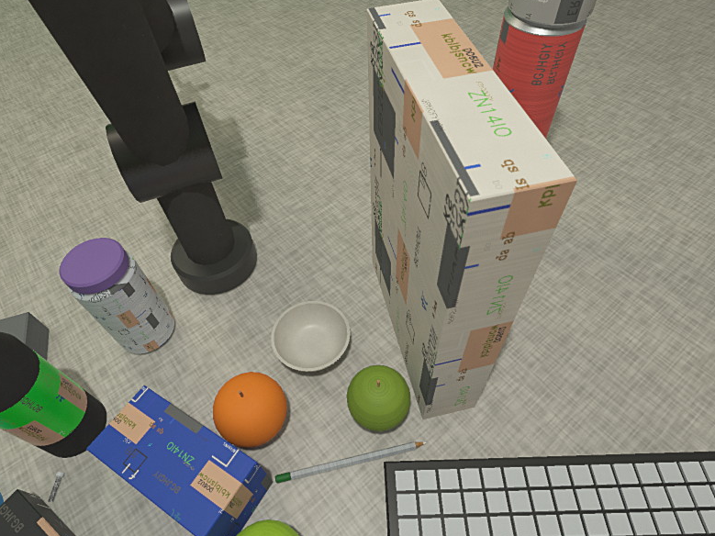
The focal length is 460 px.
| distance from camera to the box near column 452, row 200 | 238 mm. |
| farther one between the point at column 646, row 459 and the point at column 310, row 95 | The point at column 310, row 95. |
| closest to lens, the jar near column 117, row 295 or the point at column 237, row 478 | The point at column 237, row 478. |
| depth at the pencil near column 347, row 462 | 423 mm. |
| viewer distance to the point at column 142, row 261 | 585 mm. |
